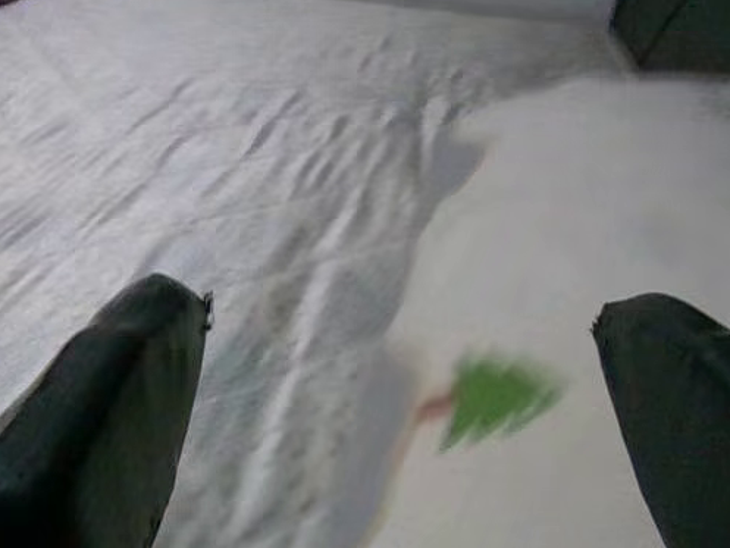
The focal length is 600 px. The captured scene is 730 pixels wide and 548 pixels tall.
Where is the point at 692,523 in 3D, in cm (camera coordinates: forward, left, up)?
(7.7, -4.2, -3.2)

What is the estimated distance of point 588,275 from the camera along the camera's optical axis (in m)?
0.248

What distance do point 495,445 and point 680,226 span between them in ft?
0.420

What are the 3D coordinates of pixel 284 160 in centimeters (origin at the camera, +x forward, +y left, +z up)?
(66.4, 9.0, 12.4)

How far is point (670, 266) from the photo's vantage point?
0.237 meters

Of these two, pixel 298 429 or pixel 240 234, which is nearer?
pixel 298 429

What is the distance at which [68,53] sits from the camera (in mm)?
889

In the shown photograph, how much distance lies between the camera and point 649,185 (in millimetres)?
287

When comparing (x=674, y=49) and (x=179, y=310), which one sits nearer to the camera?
(x=179, y=310)

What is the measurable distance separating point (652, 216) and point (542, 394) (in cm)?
10.7

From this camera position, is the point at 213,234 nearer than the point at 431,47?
Yes

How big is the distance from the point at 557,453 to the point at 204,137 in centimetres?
59.8

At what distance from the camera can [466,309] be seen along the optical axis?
0.891ft

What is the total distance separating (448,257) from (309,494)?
0.510 ft

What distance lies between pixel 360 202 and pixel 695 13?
0.535m

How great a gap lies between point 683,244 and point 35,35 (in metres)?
1.018

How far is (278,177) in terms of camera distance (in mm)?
635

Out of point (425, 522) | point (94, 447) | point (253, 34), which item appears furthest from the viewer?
point (253, 34)

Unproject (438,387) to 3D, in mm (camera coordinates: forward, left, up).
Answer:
(246, -30, -47)

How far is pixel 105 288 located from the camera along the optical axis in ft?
1.519

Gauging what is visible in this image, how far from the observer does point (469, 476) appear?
20.6 centimetres

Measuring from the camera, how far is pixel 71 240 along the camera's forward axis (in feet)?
1.672

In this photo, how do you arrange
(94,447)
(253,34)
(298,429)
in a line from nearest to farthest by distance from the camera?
1. (94,447)
2. (298,429)
3. (253,34)
